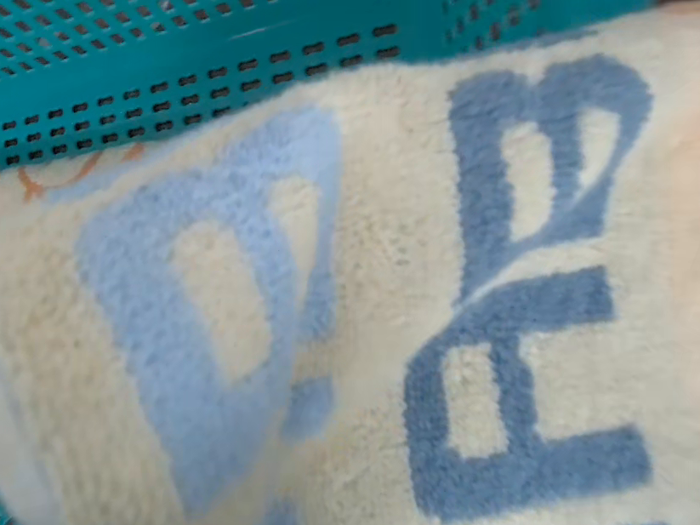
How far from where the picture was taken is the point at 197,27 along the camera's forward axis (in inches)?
9.44

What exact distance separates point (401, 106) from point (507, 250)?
3.1 centimetres

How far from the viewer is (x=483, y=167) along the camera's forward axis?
110 millimetres

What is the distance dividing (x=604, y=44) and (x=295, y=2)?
6.05 inches

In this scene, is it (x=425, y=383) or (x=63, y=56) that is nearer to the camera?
(x=425, y=383)

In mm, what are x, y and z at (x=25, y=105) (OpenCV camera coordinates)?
(-170, -77, 266)

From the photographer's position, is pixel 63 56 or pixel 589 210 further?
pixel 63 56

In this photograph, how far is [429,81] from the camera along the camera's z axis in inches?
4.23

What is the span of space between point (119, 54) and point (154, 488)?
0.747 feet

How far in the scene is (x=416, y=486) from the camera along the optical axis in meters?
0.111

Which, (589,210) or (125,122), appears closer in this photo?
(589,210)

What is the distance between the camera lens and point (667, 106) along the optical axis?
115mm

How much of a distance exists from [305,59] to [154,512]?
8.29 inches

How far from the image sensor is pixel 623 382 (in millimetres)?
119

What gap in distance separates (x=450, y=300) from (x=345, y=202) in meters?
0.026

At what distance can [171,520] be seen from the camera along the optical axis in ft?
0.237

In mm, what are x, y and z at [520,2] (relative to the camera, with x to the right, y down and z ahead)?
(43, -66, 165)

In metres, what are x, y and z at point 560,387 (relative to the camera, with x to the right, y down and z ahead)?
(0.035, 0.020, 0.117)

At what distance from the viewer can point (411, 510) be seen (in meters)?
0.111

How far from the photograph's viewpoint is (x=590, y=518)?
11.8 centimetres

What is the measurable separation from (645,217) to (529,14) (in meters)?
0.068
